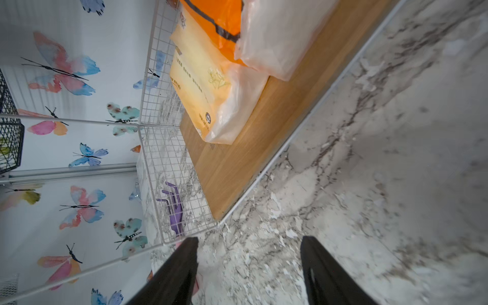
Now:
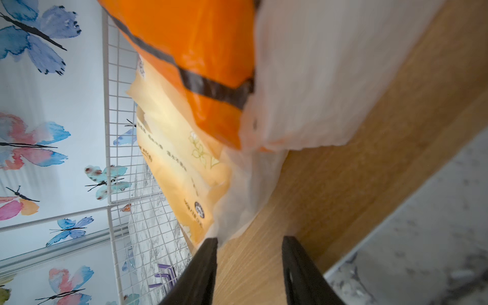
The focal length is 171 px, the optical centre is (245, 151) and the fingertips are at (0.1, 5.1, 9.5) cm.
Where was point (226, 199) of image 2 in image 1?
[224, 106]
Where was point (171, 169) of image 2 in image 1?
[193, 93]
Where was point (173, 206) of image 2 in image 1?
[191, 119]
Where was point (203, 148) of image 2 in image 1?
[215, 76]
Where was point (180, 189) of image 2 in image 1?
[197, 106]
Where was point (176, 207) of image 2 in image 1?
[193, 119]
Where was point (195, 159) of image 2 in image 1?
[210, 84]
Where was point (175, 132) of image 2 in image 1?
[199, 67]
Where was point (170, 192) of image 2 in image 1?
[190, 109]
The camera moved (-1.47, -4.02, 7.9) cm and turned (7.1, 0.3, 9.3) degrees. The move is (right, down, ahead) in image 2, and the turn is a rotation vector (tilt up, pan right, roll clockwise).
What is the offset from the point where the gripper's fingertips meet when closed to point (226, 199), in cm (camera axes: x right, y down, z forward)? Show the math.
Same point in image 1: (224, 106)
Lens distortion: small, but non-square pixels can throw off triangulation
Depth ≈ 8.8 cm
Right of the camera ≈ -1.0 cm
Down from the camera ≈ 2.3 cm
Offset = (right, down, depth) - fingertips = (-1.0, 2.3, 8.8) - (0.1, 5.1, 9.5) = (-1.1, -2.8, -0.7) cm
Between the fingers? no
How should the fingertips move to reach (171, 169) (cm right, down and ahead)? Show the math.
Same point in image 1: (193, 93)
Lens distortion: small, but non-square pixels can throw off triangulation
Depth ≈ 12.2 cm
Right of the camera = (x - centre x) × depth / focal length = (171 - 245) × 12.2 / 171 = -5.3 cm
Down from the camera = (y - centre y) × depth / focal length = (169 - 151) × 12.2 / 171 = 1.3 cm
Offset = (right, down, depth) - fingertips = (-5.3, 1.3, 12.2) - (0.1, 5.1, 9.5) = (-5.4, -3.8, 2.7) cm
Between the fingers? no
